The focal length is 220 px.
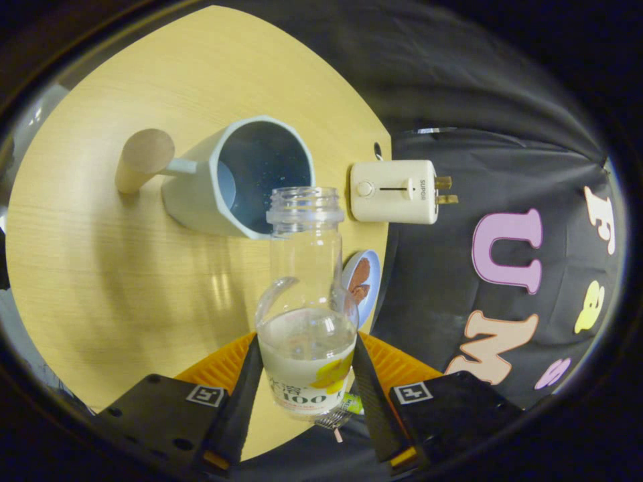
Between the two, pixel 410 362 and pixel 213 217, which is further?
pixel 213 217

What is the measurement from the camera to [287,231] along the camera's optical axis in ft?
0.34

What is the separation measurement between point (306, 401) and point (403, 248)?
810mm

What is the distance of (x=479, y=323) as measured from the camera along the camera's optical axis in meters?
0.57

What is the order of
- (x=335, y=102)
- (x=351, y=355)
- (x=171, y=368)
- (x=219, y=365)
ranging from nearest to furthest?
(x=219, y=365) → (x=351, y=355) → (x=171, y=368) → (x=335, y=102)

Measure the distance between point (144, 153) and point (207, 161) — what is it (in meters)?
0.04

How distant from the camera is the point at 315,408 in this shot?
0.10 m

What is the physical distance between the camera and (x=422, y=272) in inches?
29.93

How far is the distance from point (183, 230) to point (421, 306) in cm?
79.0

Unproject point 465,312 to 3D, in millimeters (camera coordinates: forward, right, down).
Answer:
(615, 513, 280)

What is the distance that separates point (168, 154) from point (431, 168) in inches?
16.14

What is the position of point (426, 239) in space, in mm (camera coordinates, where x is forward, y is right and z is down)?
(788, 412, -8)

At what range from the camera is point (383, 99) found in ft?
1.93

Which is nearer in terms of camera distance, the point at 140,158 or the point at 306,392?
the point at 140,158

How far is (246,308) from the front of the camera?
25.7 cm

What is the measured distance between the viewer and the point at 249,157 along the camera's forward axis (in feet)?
0.58

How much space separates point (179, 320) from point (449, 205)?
92.1cm

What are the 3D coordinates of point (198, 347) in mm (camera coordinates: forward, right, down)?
(194, -140, 140)

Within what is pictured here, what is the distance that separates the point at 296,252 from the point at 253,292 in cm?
19.2

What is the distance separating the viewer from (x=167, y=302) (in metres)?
0.17

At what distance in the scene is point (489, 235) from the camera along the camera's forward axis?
0.64 m

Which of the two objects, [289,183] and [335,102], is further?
[335,102]

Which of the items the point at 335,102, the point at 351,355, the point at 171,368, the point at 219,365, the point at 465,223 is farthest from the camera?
the point at 465,223
